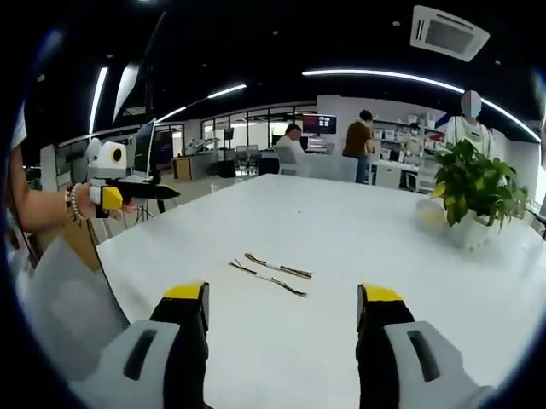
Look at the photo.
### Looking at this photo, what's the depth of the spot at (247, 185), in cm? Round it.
103

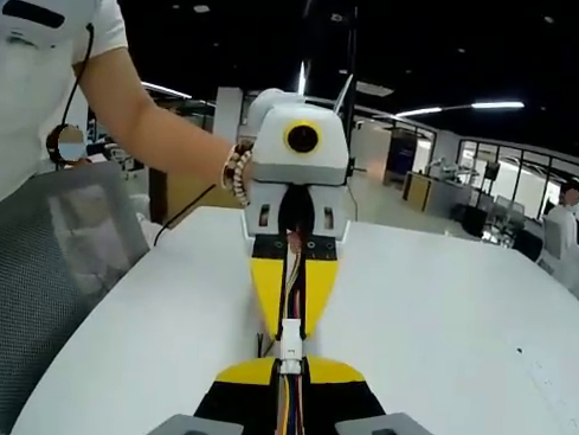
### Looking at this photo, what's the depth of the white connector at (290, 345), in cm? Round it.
12

